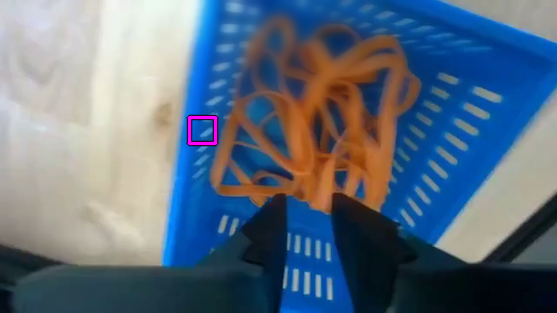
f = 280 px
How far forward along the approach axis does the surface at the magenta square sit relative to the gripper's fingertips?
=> 1.0 cm.
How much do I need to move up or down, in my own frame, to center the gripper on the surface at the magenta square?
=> Up 2.8 cm.
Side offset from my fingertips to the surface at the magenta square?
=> Left 4.1 cm.
